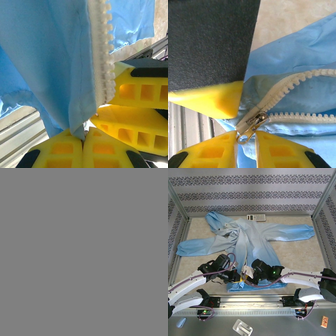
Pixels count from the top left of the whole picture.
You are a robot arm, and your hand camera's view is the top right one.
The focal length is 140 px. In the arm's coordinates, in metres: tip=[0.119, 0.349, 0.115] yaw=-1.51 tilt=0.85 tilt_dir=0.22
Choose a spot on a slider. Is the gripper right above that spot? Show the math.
Slider: pixel (254, 120)
Going straight down, the gripper lands at: (247, 137)
Gap right in the image ≈ 0.005 m
Gap up in the image ≈ 0.012 m
Image right, in the arm's axes = (cos(yaw), sin(yaw)) = (cos(-1.51), sin(-1.51)) = (0.061, -0.998)
Image up, in the arm's axes = (-sin(yaw), cos(yaw)) = (0.998, 0.061)
Move = gap right × image right + gap up × image up = 0.005 × (0.061, -0.998) + 0.012 × (0.998, 0.061) = (0.012, -0.004) m
Target = tip + move = (0.119, 0.349) + (0.012, -0.004) = (0.131, 0.345) m
Distance to move = √(0.012² + (-0.004)²) = 0.013 m
Lined up (within 0.02 m)? 0.013 < 0.02, so yes
